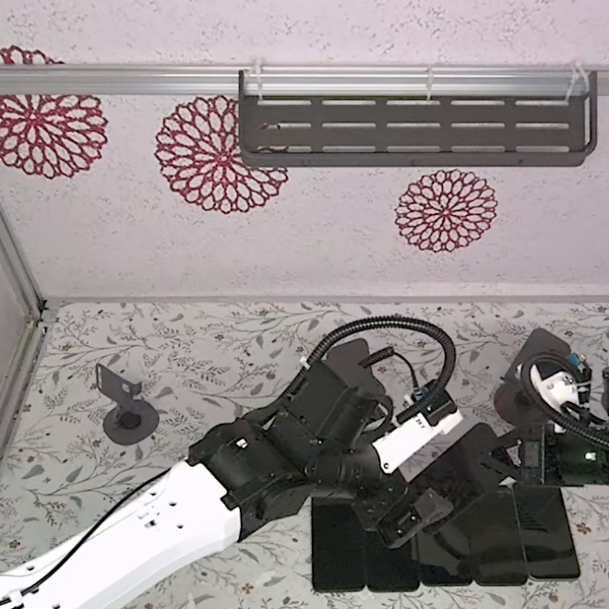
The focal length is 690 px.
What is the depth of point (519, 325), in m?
1.213
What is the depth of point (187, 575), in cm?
91.5
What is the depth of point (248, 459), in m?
0.531
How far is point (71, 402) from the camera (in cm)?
110.1
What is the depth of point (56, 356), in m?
1.168
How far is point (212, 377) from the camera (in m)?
1.129
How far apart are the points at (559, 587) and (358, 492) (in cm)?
42.4
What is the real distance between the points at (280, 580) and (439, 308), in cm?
57.4
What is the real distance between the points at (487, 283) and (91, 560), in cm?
98.3
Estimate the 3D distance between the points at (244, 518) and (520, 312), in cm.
85.1
